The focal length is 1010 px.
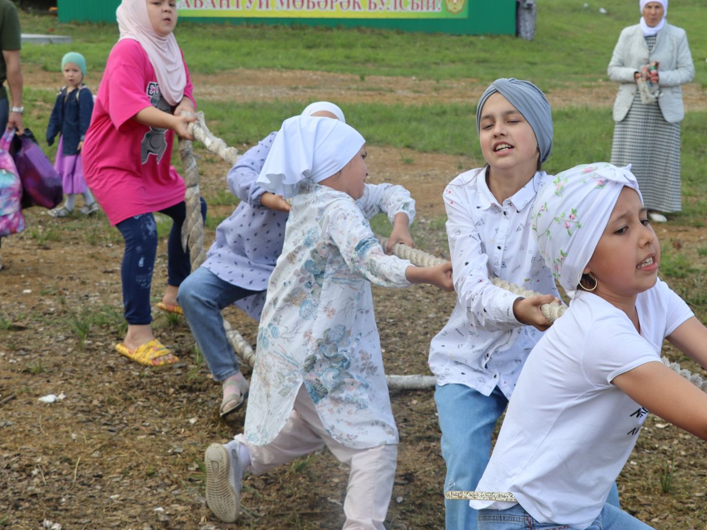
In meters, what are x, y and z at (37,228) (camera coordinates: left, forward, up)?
(2.52, 8.17, 0.29)

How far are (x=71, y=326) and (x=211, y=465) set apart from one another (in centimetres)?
247

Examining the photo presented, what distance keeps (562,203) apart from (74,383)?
344cm

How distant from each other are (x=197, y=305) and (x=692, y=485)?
2.32 metres

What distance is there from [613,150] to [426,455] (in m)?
5.24

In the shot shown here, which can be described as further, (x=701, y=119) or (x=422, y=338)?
(x=701, y=119)

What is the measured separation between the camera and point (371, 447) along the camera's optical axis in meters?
3.53

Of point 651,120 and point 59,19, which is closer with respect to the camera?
point 651,120

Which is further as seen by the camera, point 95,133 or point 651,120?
point 651,120

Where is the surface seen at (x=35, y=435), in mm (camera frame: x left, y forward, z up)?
(1404, 4518, -753)

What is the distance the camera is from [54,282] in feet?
22.5

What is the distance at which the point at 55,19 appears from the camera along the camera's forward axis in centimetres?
2498

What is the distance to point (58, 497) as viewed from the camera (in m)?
4.00

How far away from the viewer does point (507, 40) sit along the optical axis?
85.9ft

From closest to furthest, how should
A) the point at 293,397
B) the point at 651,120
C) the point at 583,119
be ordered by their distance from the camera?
the point at 293,397
the point at 651,120
the point at 583,119

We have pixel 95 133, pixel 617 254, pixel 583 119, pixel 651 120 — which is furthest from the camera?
pixel 583 119

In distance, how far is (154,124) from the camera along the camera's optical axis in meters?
4.92

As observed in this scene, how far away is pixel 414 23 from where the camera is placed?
26709mm

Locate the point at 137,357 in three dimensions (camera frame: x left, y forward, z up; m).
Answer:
(1.14, 5.37, -0.49)

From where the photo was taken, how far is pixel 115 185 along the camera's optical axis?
5117mm

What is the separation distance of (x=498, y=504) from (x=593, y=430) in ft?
0.97

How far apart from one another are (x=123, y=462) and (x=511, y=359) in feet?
6.32

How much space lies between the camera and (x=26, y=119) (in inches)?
489
